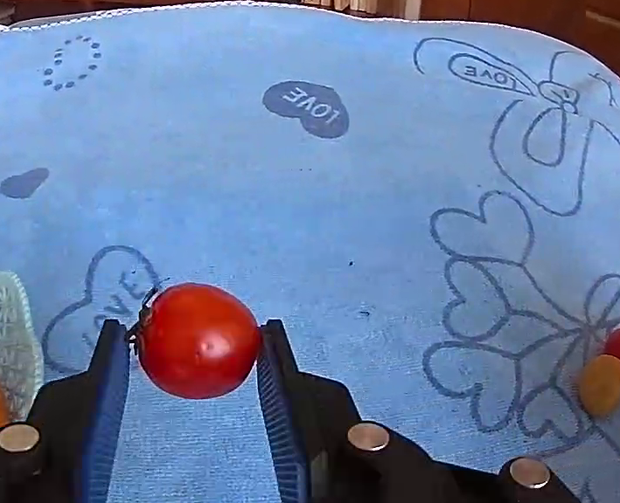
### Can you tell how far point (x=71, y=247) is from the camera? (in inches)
10.4 inches

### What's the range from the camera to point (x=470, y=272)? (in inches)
11.4 inches

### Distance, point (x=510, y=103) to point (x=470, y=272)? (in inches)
8.2 inches

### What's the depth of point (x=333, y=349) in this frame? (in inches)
9.6 inches

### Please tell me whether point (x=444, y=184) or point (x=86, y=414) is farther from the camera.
point (x=444, y=184)

